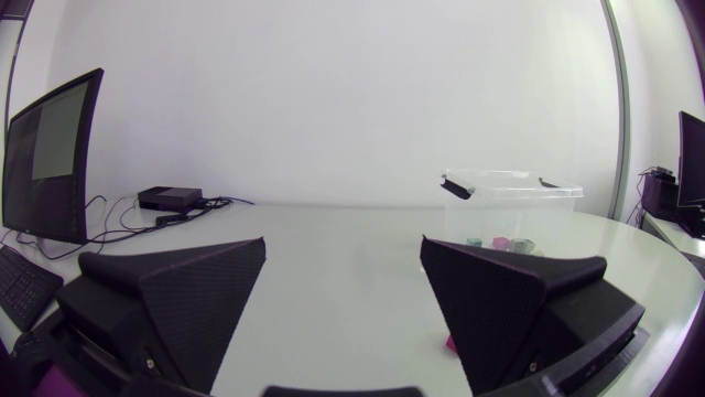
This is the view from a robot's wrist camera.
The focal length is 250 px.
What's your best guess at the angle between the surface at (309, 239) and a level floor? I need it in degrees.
0
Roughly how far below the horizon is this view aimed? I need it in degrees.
16
